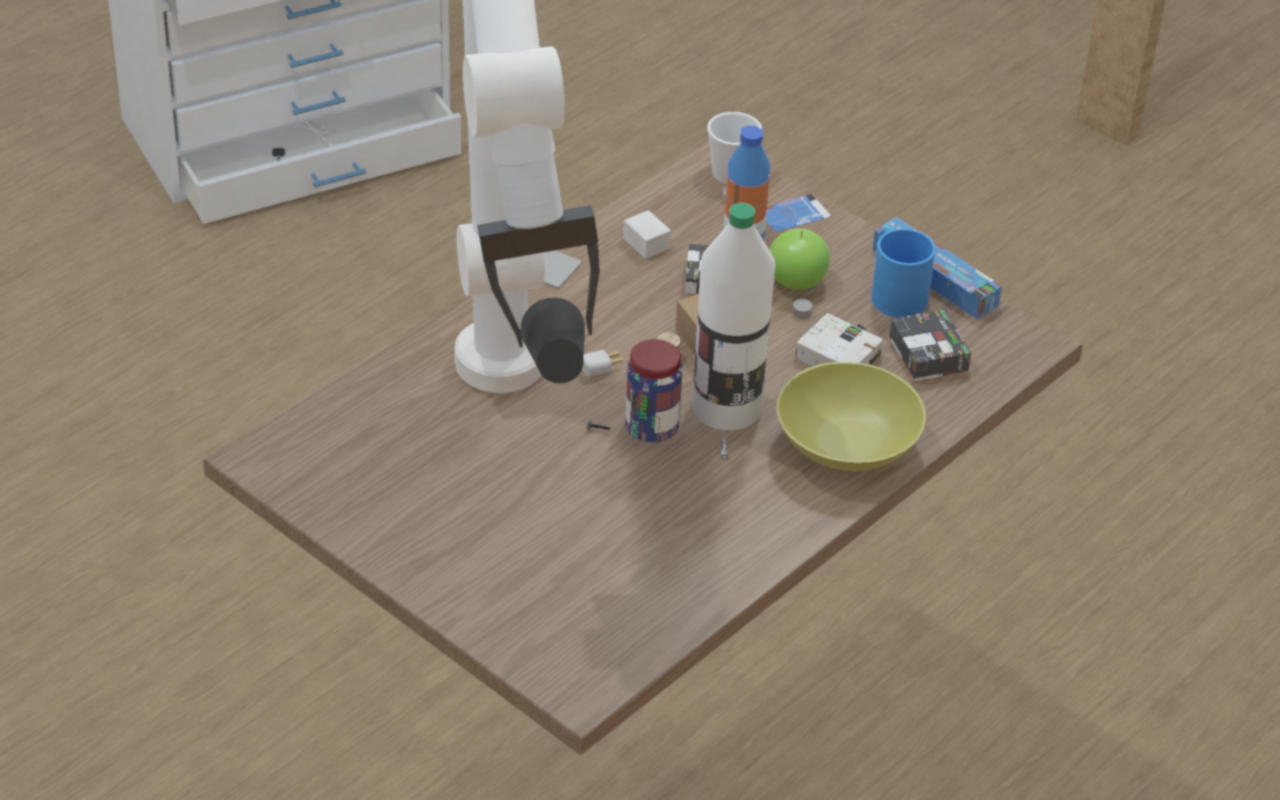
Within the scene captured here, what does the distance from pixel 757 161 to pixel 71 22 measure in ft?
8.15

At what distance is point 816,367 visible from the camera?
11.133 feet

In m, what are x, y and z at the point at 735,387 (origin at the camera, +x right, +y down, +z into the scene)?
(0.117, -0.015, 3.331)

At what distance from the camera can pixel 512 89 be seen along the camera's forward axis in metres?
2.85

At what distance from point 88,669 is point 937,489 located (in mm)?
1457

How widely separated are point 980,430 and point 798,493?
0.27 meters

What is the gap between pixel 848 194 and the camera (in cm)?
527.8

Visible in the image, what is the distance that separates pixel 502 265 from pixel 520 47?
460 mm

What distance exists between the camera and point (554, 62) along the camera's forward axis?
2.87 m

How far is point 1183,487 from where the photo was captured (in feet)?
15.41

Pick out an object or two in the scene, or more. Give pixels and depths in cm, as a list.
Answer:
- mug (902, 272): 350.0 cm
- bowl (850, 415): 339.9 cm

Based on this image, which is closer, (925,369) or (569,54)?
(925,369)

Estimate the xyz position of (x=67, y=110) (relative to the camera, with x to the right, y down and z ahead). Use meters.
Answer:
(-1.134, -0.573, 5.389)

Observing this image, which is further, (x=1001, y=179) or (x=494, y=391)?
(x=1001, y=179)

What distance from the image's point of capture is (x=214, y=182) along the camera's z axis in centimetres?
506.4

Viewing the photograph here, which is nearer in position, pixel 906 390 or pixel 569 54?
pixel 906 390

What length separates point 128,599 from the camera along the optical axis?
14.472ft

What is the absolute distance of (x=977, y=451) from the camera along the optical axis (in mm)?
4747
